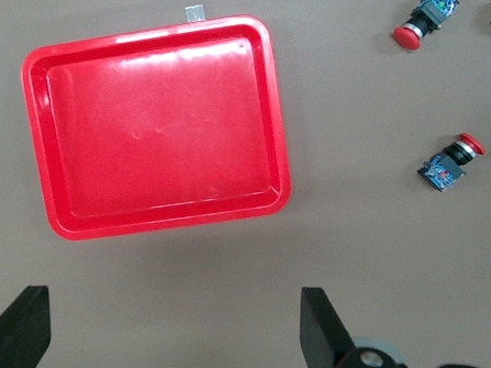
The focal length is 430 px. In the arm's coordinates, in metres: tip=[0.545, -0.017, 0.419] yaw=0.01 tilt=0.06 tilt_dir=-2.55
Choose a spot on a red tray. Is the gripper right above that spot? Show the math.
Red tray: pixel (156, 125)
Spot straight below the gripper: (213, 142)
Gap right in the picture ≈ -0.078 m
Gap up in the picture ≈ 0.024 m
Picture right, in the arm's axes = (cos(yaw), sin(yaw)) = (cos(0.01), sin(0.01)) = (1.000, 0.010)
Picture up, in the arm's axes = (-sin(yaw), cos(yaw)) = (-0.010, 1.000)
Move = gap right × picture right + gap up × picture up = -0.078 × (1.000, 0.010) + 0.024 × (-0.010, 1.000) = (-0.078, 0.023) m
New position = tip + move = (0.545, -0.017) + (-0.078, 0.023) = (0.467, 0.006) m
Length of the move = √((-0.078)² + 0.023²) = 0.081 m
Lined up (within 0.02 m)? 0.081 ≥ 0.02, so no
